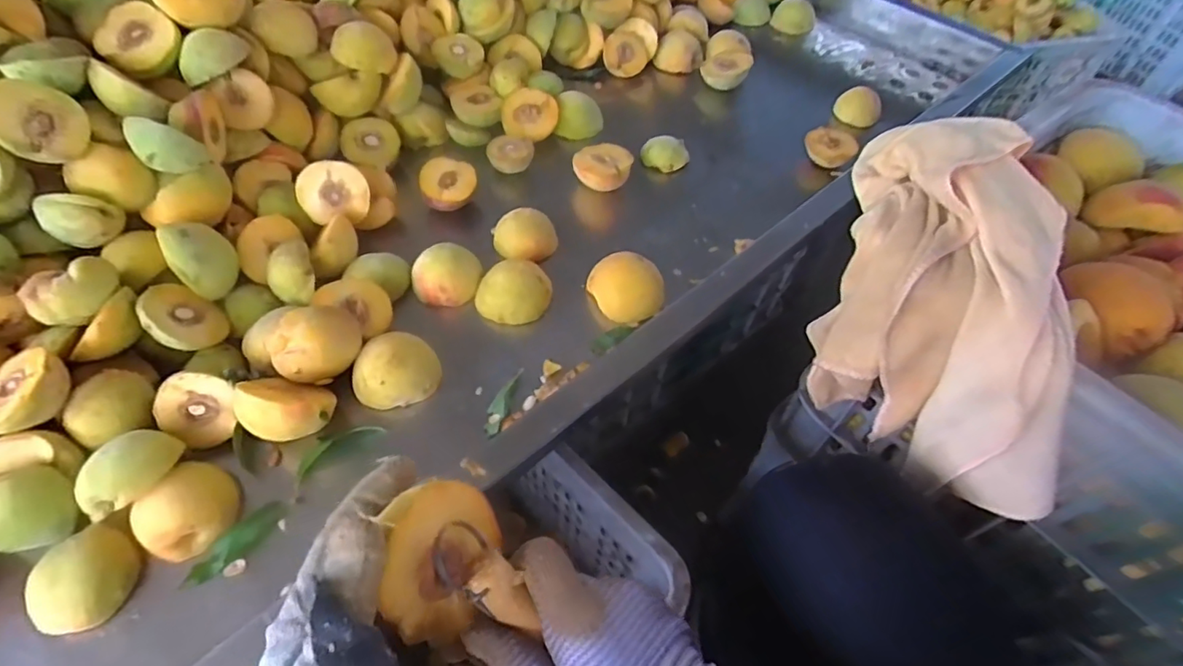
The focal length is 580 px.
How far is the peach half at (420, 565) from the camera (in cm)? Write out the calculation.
Endpoints: (438, 478), (438, 642)
Physical size ≈ 8.2 cm
Size in pixels = 642 − 478 = 164 px
Distance = focal length × physical size / size in pixels = 580 × 8.2 / 164 = 29.0 cm
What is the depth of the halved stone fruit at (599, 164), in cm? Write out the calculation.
Endpoints: (572, 162), (633, 162)
Physical size ≈ 6.6 cm
Size in pixels = 633 − 572 = 61 px
Distance = focal length × physical size / size in pixels = 580 × 6.6 / 61 = 62.8 cm
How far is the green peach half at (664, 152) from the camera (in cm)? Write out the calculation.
Endpoints: (640, 154), (689, 154)
Physical size ≈ 5.6 cm
Size in pixels = 689 − 640 = 49 px
Distance = focal length × physical size / size in pixels = 580 × 5.6 / 49 = 66.3 cm
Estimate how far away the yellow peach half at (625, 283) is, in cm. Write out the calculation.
Endpoints: (606, 255), (649, 318)
Physical size ≈ 6.7 cm
Size in pixels = √((649 − 606)² + (318 − 255)²) = 76 px
Distance = focal length × physical size / size in pixels = 580 × 6.7 / 76 = 51.1 cm
